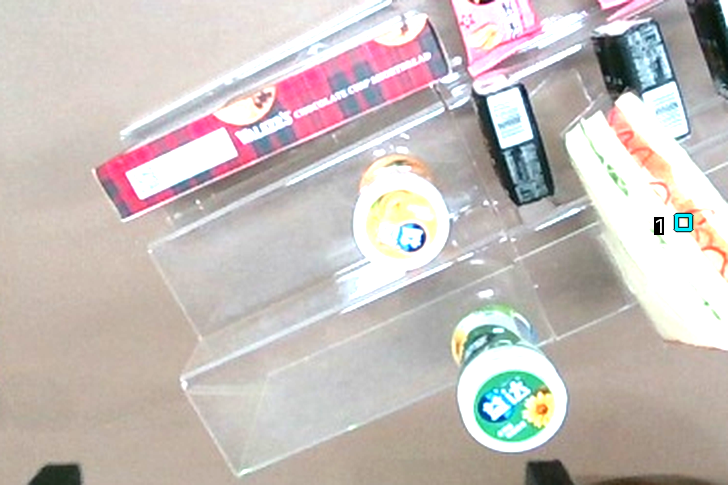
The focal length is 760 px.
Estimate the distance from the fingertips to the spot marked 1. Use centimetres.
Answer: 29.6 cm
